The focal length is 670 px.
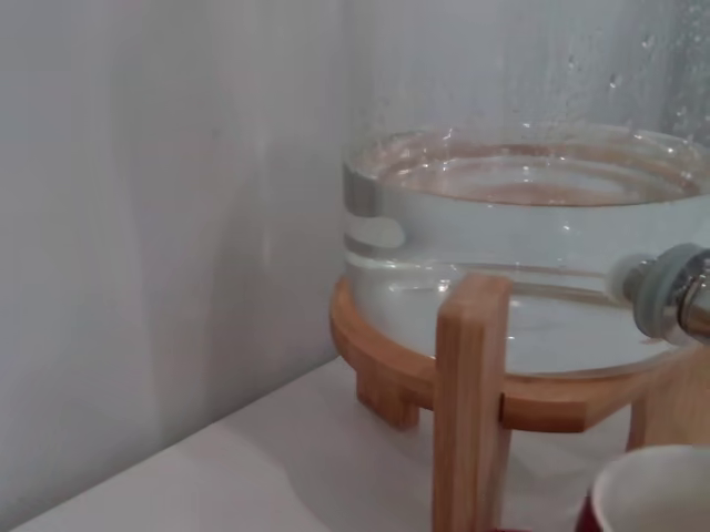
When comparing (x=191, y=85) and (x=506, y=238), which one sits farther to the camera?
(x=191, y=85)

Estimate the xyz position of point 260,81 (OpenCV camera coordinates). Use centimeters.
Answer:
(-4.5, -9.7, 34.9)

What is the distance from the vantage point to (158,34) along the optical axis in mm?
303

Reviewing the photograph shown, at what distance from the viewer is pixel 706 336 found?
20.9 cm

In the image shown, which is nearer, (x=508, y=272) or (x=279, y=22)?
(x=508, y=272)

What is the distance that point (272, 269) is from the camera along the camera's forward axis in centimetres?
39.3

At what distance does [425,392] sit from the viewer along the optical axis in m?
0.23

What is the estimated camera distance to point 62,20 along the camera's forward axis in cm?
27.3

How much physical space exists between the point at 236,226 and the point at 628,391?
0.705 feet

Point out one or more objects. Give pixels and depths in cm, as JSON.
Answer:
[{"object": "faucet", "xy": [680, 300], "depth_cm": 21.2}, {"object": "dispenser", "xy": [521, 256], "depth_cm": 22.8}, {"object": "stand", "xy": [472, 388], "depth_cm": 19.6}]

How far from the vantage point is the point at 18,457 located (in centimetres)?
31.5

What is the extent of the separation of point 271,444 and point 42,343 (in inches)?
5.01

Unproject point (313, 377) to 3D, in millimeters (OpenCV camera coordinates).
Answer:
(-21, 68, 424)

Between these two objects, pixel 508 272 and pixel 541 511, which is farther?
pixel 541 511

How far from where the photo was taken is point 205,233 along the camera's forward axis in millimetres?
353

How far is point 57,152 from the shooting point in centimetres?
28.7

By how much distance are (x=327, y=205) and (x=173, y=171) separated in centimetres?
11.0

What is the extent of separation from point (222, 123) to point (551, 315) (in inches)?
7.63
